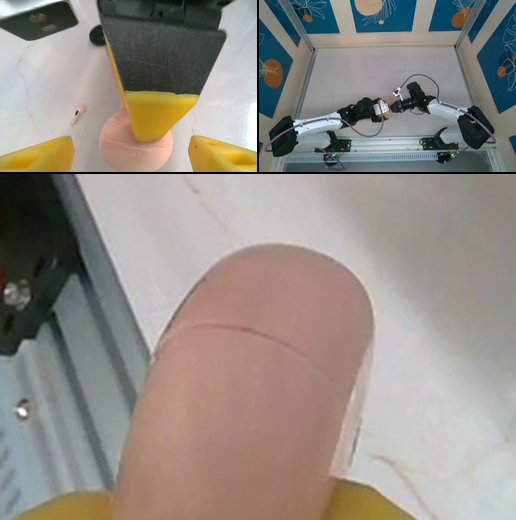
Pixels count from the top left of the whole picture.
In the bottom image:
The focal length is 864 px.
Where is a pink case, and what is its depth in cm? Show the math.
Pixel: (240, 475)
Endpoints: (129, 439), (329, 497)
Apparent span = sqrt((329 - 129)**2 + (497 - 439)**2) = 208 px
Real span ~ 1.9 cm
Depth = focal length * real span / apparent span = 864 * 1.9 / 208 = 7.9 cm
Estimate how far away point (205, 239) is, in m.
0.296
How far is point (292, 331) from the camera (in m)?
0.081
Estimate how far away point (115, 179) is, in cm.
35.4
